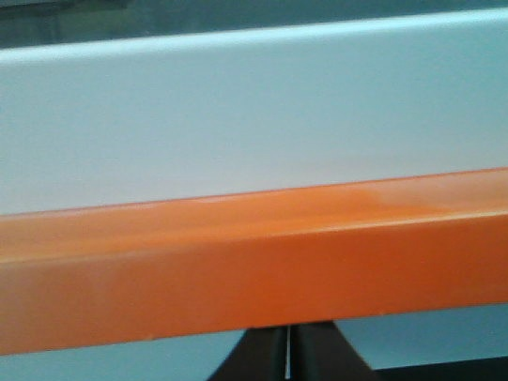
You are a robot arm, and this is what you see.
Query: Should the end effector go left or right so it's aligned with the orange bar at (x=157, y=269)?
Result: left
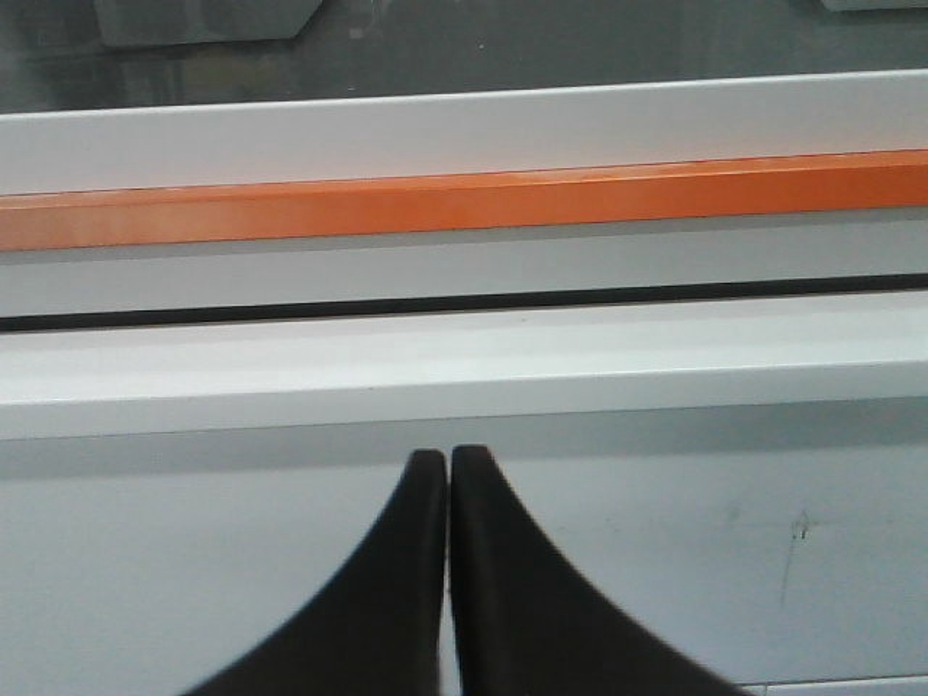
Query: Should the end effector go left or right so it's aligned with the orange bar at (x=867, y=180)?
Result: right
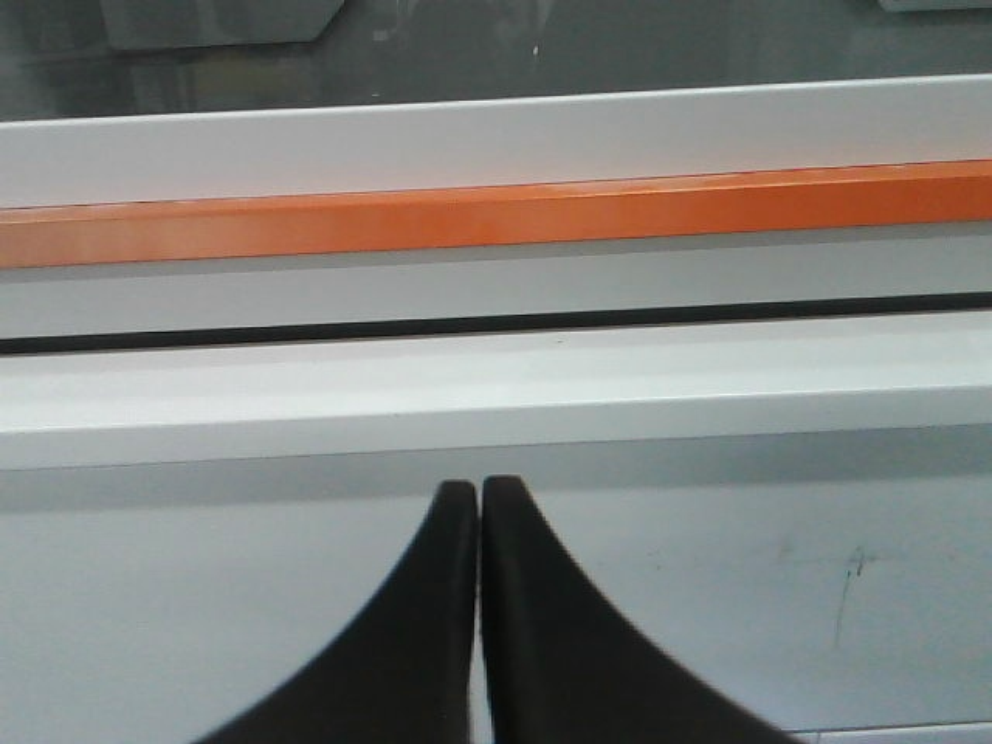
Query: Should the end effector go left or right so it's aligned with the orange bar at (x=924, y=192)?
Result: right
